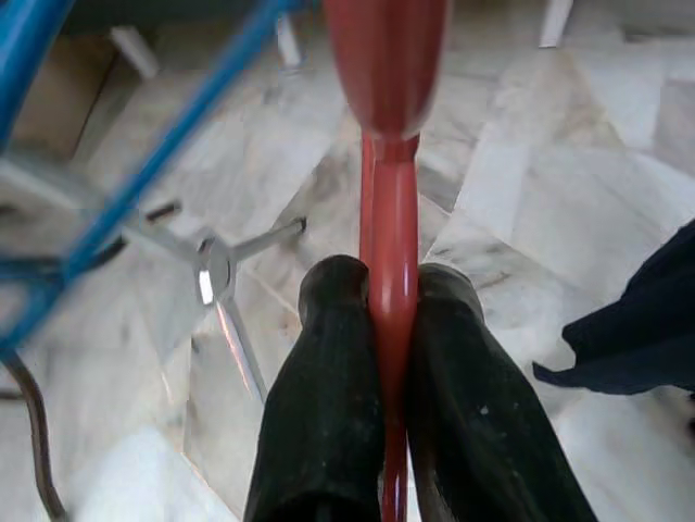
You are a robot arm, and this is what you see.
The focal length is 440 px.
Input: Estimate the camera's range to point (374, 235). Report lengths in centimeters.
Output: approximately 7.9 cm
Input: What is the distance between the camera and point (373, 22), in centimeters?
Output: approximately 6.2 cm
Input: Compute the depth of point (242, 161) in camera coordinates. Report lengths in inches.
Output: approximately 38.7 in
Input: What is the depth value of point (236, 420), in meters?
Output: approximately 0.762 m
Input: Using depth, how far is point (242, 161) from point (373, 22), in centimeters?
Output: approximately 97.1 cm
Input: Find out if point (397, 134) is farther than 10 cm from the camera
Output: no
